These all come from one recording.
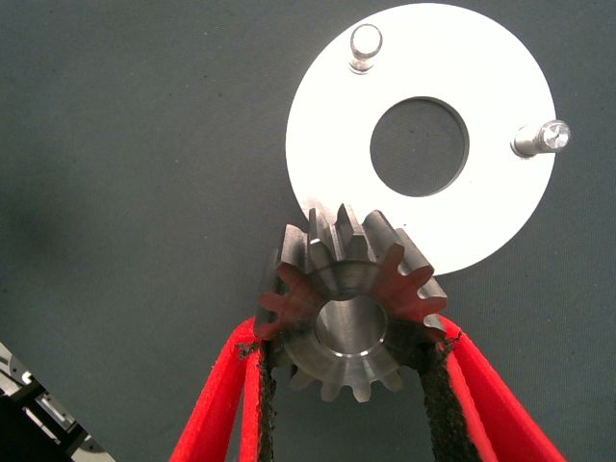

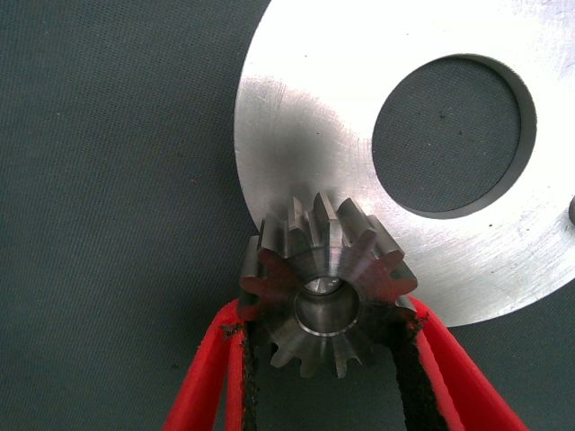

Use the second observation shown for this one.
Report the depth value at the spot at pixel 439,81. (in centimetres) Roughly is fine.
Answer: 11 cm
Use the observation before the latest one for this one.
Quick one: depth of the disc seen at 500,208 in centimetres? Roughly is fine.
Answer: 19 cm
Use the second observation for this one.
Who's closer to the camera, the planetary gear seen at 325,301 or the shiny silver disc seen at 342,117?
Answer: The planetary gear
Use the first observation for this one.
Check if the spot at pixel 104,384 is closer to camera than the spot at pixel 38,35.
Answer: Nope
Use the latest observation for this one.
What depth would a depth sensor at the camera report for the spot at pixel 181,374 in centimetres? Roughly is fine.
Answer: 15 cm
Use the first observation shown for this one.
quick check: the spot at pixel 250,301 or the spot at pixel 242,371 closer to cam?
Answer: The spot at pixel 242,371
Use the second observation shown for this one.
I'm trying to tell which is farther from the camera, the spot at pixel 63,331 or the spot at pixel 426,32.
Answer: The spot at pixel 63,331
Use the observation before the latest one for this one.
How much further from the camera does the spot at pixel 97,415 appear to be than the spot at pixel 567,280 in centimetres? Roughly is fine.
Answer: 3 cm
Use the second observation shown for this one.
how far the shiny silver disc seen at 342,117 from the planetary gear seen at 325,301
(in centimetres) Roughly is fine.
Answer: 6 cm
